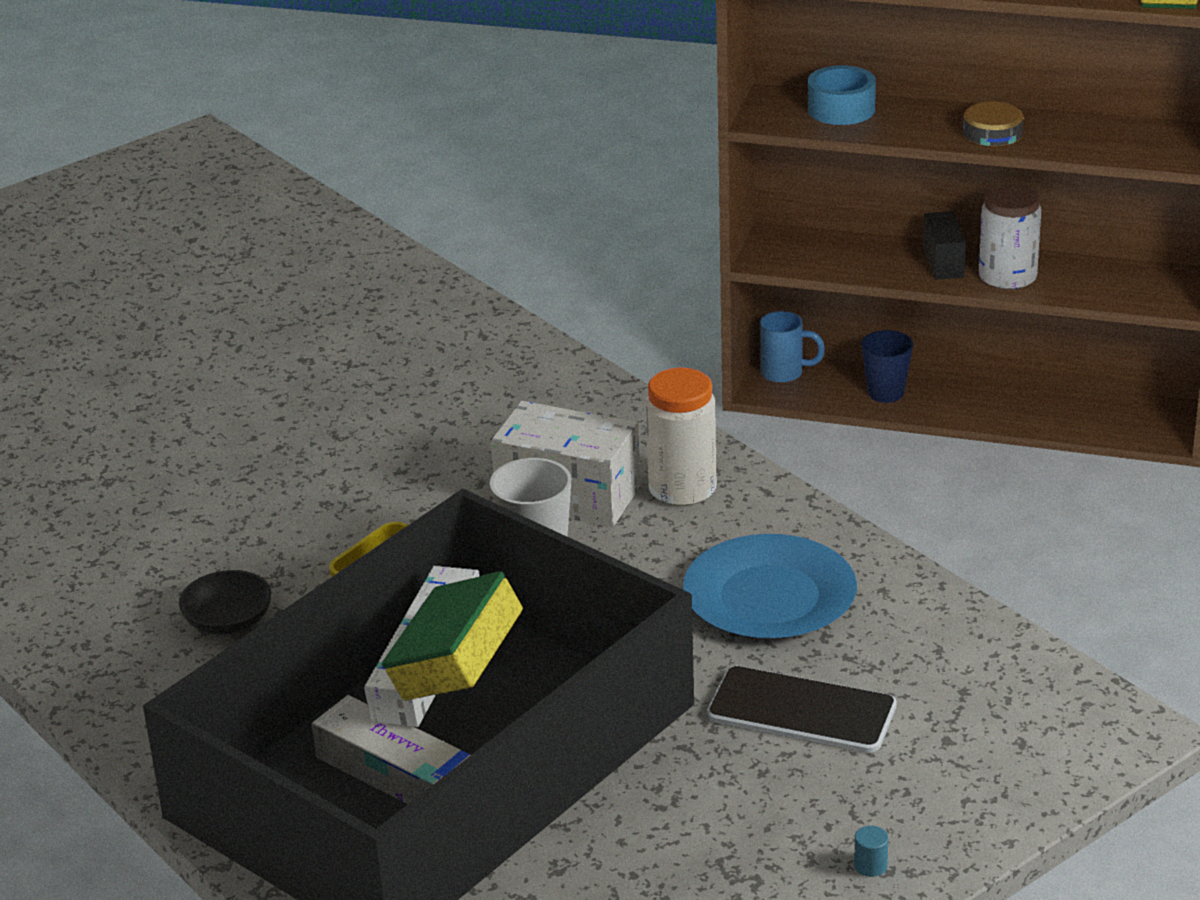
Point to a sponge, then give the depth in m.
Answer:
(452, 636), 2.062 m

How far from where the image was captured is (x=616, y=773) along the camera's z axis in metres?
2.137

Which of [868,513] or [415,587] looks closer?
[415,587]

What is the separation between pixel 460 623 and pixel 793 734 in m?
0.306

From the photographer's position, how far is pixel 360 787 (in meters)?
2.131

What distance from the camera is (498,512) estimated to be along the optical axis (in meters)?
2.251

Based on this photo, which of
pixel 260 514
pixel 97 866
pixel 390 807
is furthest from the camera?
pixel 97 866

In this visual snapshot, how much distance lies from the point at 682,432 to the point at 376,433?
0.353 metres

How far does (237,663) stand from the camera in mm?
2108

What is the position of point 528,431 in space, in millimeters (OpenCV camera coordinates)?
(-68, -18, 2439)

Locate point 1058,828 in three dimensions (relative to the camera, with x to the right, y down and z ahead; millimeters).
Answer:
(369, 305, 2060)

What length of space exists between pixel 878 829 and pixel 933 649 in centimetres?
27.7

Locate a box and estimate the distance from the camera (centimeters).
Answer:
(581,451), 240.6 centimeters

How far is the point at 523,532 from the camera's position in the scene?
7.350ft

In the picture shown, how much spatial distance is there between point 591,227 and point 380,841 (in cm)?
270.3

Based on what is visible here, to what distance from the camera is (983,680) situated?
222.0cm

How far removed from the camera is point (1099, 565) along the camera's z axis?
3.635 m

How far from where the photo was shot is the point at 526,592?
89.68 inches

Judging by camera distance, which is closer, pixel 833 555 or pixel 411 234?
pixel 833 555
